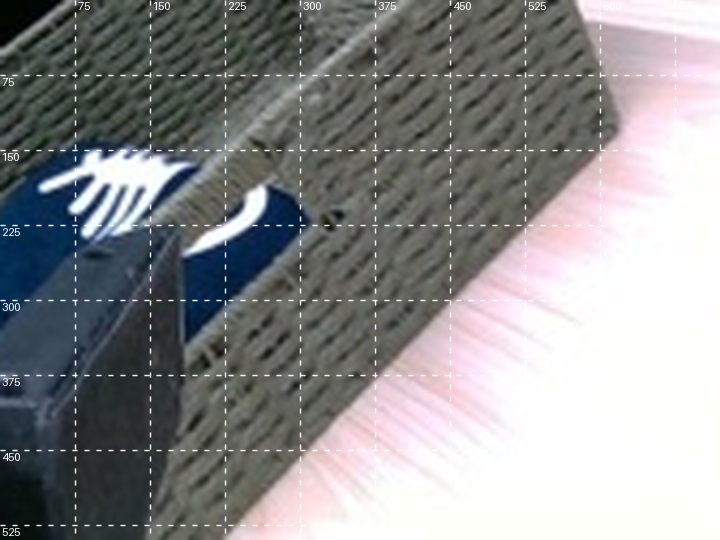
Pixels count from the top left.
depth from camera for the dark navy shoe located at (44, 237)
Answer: About 47.0 cm
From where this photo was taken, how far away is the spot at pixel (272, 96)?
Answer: About 58.7 cm
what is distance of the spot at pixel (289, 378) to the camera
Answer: About 35.7 cm
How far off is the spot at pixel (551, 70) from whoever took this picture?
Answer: About 38.9 cm
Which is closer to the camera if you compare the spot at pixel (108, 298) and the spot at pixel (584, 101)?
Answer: The spot at pixel (108, 298)
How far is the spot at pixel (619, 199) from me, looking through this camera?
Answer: About 39.5 cm
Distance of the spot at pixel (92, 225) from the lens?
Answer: About 46.5 cm
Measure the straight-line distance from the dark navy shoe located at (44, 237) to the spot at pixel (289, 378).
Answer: About 18.3 cm
